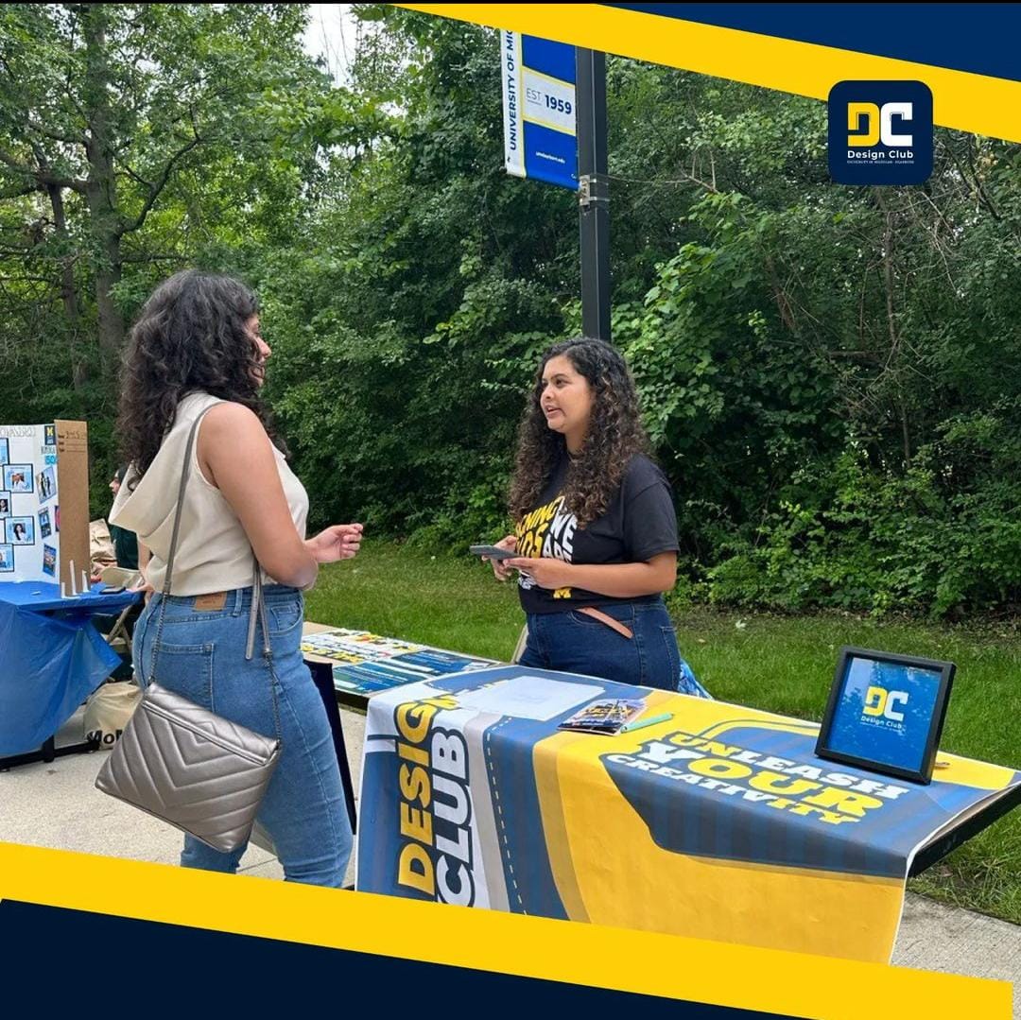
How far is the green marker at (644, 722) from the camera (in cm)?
222.8
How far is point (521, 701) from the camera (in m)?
2.420
